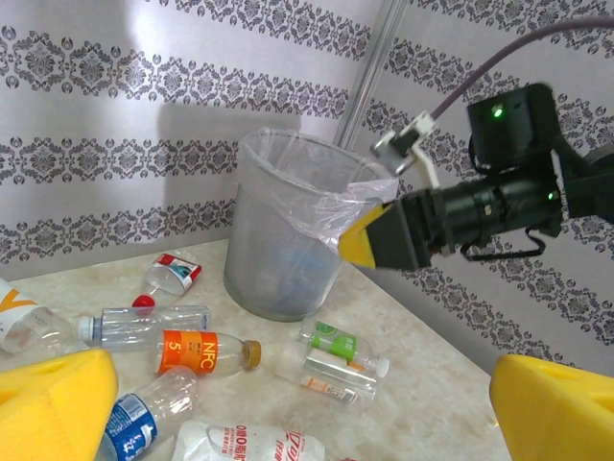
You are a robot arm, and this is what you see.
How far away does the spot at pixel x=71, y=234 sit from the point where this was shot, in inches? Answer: 24.4 in
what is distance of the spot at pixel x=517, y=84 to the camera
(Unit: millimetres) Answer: 676 mm
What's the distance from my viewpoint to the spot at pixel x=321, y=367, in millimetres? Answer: 577 mm
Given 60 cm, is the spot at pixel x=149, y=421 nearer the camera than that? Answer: yes
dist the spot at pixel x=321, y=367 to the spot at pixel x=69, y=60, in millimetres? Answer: 553 mm
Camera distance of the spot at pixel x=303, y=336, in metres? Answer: 0.622 m
